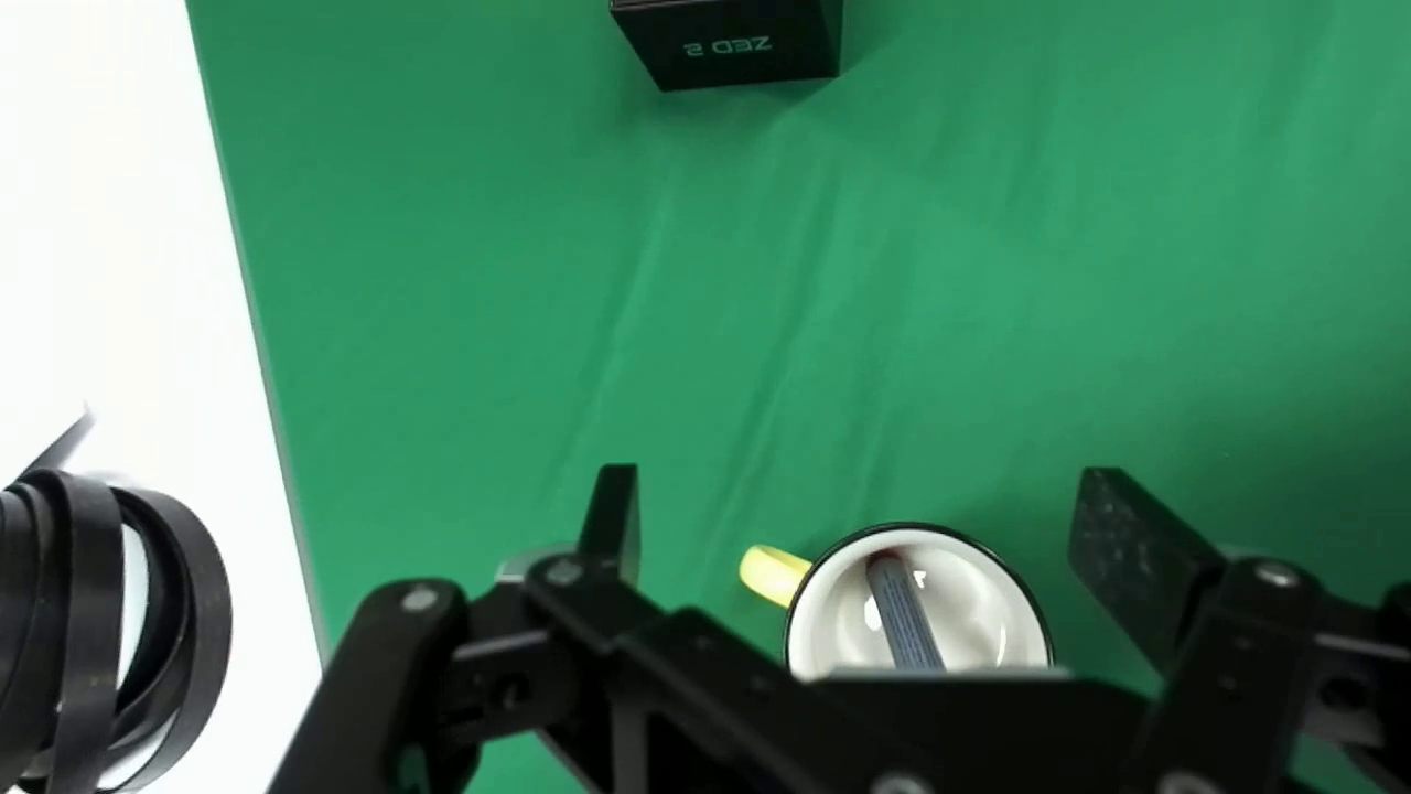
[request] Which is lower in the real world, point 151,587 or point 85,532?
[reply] point 151,587
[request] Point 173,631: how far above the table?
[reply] 1.5 centimetres
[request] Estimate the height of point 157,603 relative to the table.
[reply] 1.9 centimetres
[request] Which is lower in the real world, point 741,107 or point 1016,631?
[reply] point 741,107
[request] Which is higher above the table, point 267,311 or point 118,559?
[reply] point 118,559
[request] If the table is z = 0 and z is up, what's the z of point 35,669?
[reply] 7.7 centimetres
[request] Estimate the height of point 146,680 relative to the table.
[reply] 2.2 centimetres
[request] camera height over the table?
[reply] 39.8 centimetres
